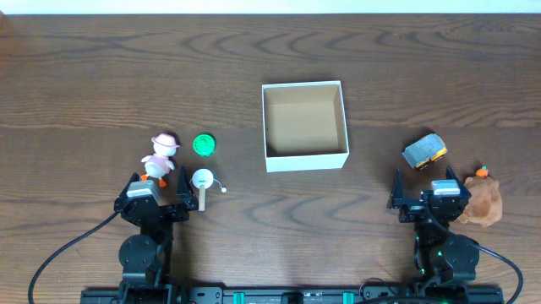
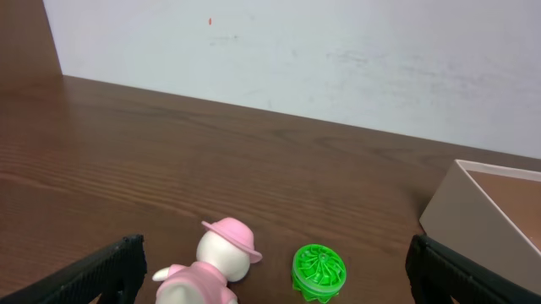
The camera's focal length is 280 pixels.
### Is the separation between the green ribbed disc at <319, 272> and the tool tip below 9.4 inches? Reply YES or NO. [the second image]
YES.

